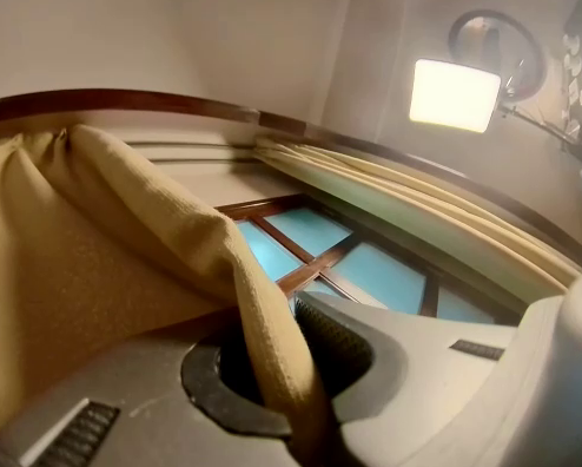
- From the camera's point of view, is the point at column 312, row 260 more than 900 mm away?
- no
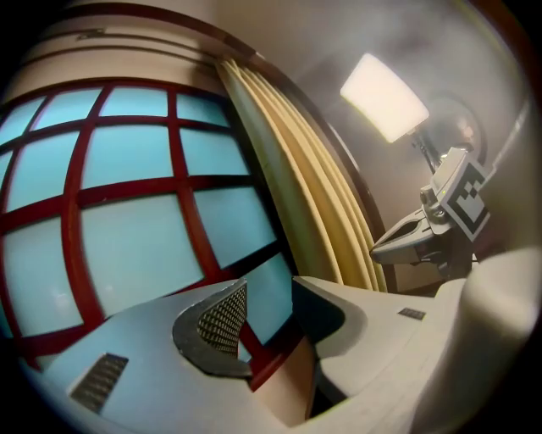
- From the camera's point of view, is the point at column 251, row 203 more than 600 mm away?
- no
